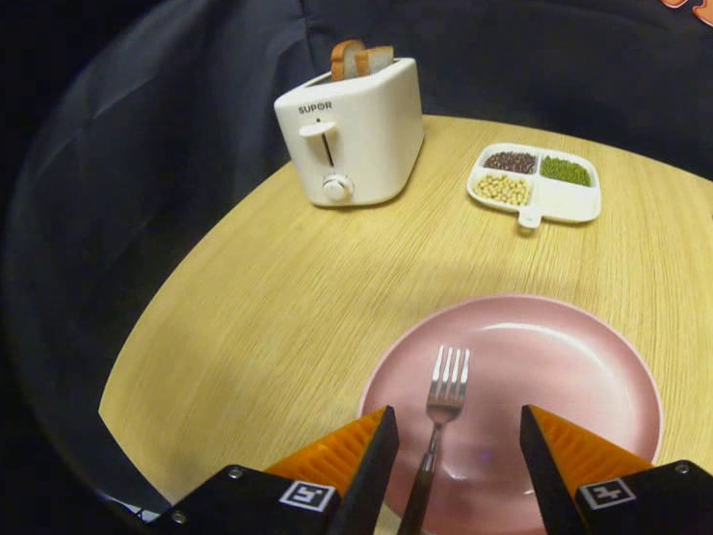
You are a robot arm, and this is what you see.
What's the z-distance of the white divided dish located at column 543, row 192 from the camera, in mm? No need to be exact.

298

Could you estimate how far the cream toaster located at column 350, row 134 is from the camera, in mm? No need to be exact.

283

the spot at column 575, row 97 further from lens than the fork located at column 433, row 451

Yep

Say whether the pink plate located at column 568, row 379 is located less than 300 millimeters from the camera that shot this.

Yep

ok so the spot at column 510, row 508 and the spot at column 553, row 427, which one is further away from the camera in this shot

spot at column 510, row 508

